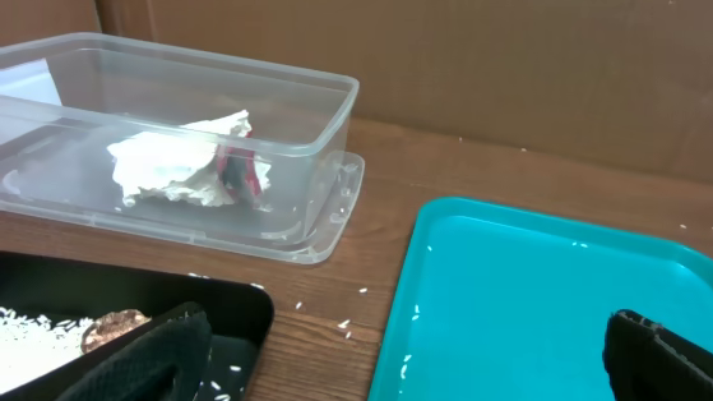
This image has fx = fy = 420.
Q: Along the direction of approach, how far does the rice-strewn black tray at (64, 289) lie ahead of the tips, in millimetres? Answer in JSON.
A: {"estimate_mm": 132}
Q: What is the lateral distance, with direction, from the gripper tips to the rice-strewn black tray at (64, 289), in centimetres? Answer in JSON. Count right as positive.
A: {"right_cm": -21.9}
